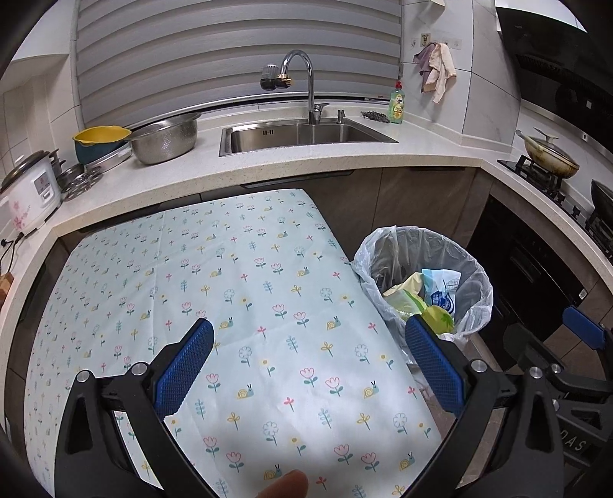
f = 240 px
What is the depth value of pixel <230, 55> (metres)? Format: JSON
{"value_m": 0.733}
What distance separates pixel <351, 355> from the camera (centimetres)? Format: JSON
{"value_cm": 25.3}
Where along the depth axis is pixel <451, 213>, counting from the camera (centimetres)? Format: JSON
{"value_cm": 88.4}
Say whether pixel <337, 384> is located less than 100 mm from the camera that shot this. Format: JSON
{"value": false}
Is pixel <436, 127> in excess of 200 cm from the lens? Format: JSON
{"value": false}
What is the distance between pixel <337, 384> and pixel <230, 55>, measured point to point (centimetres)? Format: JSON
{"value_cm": 117.8}
